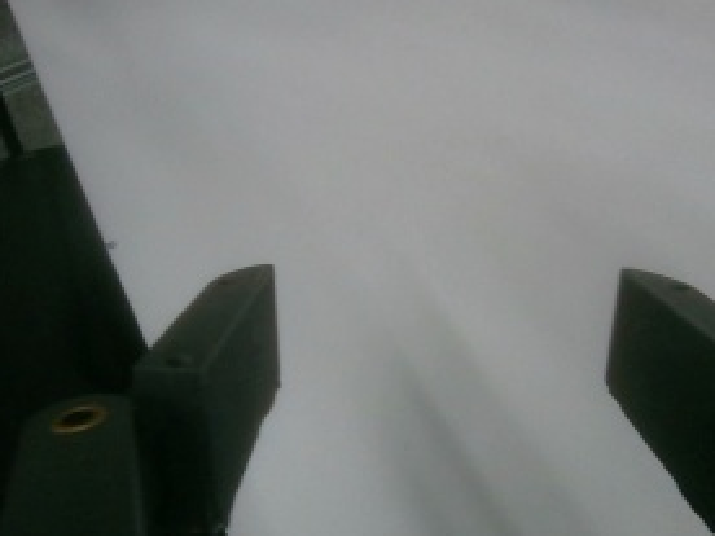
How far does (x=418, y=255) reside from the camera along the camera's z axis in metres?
0.20

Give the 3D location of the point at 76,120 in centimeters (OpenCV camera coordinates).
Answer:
(-11.9, -6.3, 24.5)

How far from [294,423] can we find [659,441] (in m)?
0.11

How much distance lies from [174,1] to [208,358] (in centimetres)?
26.0

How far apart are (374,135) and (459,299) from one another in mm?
79

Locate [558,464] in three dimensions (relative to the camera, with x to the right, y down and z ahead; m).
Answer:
(0.057, 0.056, 0.157)

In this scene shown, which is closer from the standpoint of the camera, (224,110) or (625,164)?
(625,164)

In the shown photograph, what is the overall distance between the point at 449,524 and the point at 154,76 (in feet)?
0.71

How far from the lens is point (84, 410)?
7.4 centimetres

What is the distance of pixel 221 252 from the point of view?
0.20 meters

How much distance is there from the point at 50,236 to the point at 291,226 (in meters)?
0.19

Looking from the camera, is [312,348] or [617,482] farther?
[312,348]

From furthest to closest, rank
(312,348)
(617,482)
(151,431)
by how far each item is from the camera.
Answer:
(312,348) → (617,482) → (151,431)

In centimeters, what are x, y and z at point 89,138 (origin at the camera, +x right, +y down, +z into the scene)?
(-11.1, -5.4, 24.0)

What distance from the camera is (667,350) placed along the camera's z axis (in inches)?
3.12

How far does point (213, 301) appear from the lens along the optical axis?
91mm

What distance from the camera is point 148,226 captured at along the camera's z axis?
21.5 centimetres

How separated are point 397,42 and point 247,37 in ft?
0.23

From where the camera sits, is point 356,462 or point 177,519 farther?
point 356,462

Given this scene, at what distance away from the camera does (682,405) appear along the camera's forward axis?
0.07 meters

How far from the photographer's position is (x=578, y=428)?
0.16 metres

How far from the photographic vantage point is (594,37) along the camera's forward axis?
24.1 centimetres

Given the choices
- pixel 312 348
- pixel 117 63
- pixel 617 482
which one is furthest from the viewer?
pixel 117 63
